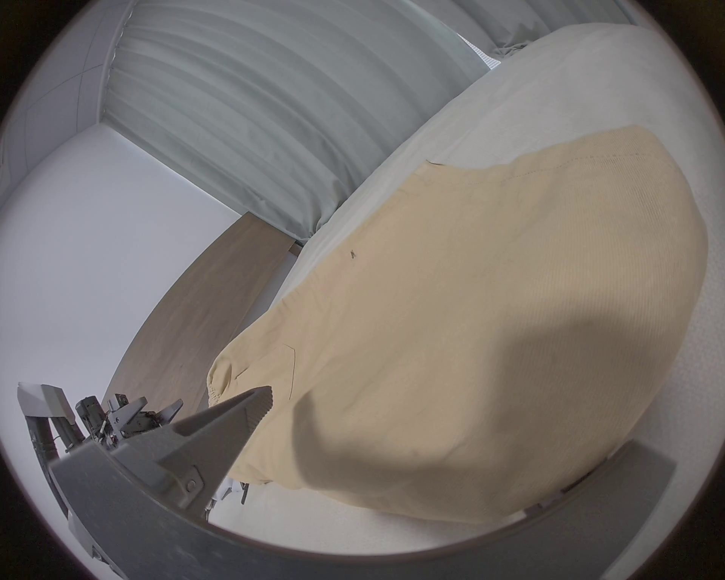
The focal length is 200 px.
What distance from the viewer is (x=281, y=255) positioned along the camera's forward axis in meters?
1.165

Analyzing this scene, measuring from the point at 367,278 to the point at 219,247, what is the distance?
1135 mm

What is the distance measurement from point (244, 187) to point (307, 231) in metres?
0.515

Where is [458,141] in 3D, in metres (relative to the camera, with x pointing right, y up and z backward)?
(0.140, 0.216, -0.222)

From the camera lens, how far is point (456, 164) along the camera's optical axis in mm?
187

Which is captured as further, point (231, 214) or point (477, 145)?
point (231, 214)

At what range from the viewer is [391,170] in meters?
0.487

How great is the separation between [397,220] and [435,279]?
9.8 centimetres

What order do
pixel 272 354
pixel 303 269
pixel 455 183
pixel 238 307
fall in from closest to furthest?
pixel 455 183 → pixel 272 354 → pixel 303 269 → pixel 238 307

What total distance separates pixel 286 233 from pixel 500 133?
131.5cm

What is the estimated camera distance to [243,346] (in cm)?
24.5

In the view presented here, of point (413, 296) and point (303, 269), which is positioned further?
point (303, 269)

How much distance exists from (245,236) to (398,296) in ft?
4.082

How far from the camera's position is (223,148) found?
2.779 feet

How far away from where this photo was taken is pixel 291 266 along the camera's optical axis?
1.198 metres

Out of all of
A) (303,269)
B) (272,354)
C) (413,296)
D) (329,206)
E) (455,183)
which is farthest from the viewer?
(329,206)

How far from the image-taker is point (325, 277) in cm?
23.2

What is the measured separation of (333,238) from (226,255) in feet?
2.603

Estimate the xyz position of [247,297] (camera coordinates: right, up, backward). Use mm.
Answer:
(-588, -32, -924)

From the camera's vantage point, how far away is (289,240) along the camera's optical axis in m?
1.256

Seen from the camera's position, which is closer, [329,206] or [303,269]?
[303,269]

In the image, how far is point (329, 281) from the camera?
0.752ft

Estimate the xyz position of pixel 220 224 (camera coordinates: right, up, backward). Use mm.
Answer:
(-899, 425, -1048)
